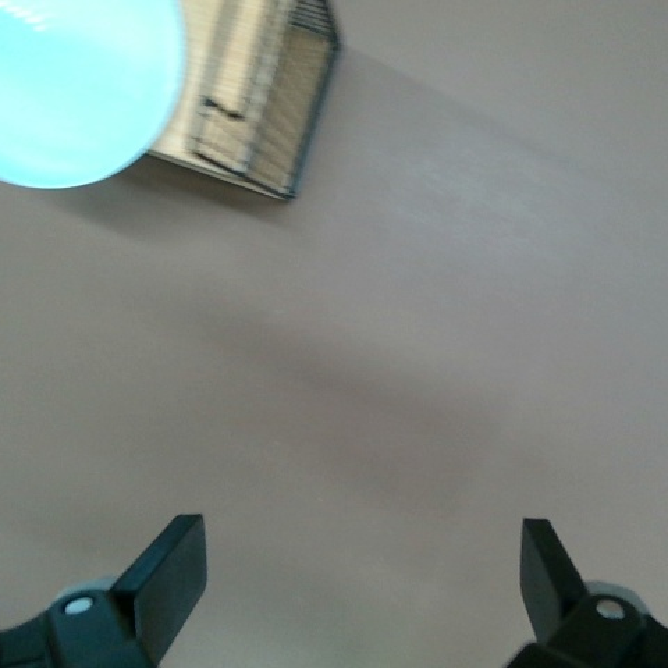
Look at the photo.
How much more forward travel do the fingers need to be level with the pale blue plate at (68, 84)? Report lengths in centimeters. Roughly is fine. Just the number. 23
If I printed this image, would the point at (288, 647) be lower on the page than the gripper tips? yes
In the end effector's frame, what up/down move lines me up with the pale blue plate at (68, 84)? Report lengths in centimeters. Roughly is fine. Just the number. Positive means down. -21
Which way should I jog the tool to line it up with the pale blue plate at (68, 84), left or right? left
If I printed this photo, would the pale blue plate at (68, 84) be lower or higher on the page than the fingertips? higher
